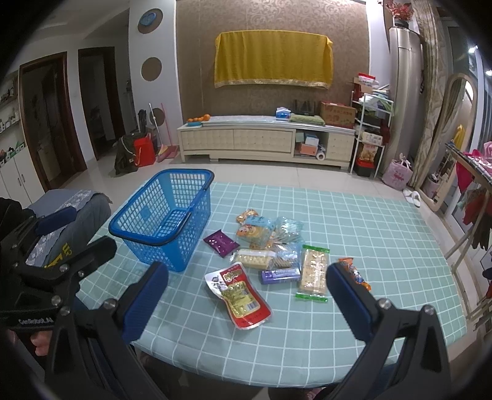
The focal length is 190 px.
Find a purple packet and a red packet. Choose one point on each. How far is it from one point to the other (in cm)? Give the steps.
Purple packet: at (217, 241), depth ≈ 43.8 cm
Red packet: at (229, 284), depth ≈ 34.7 cm
Difference across the image ≈ 7.9 cm
Depth difference = 43.8 - 34.7 = 9.1 cm
Total distance = sqrt(difference across the image^2 + depth difference^2) = sqrt(7.9^2 + 9.1^2) = 12.1 cm
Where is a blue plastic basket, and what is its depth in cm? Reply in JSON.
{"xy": [161, 224], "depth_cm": 49.0}
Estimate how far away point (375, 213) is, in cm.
50.7
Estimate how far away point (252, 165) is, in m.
1.716
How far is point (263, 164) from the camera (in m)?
1.735
